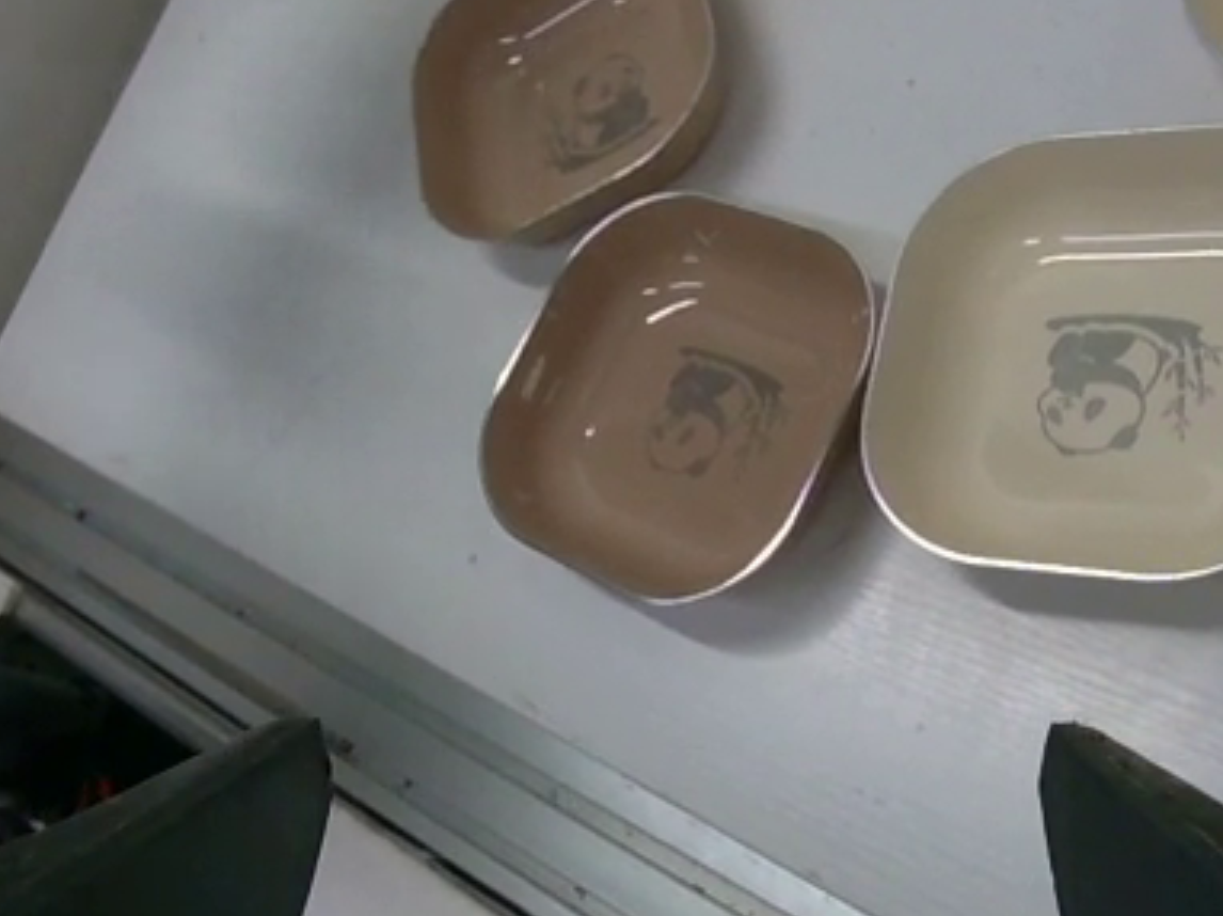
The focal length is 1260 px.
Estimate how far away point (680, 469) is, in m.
0.473
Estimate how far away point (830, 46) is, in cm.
49.3
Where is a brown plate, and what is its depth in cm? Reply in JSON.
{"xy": [667, 424], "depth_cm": 48.1}
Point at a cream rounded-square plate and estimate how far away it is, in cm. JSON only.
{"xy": [1115, 379], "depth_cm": 40.4}
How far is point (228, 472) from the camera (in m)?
0.597
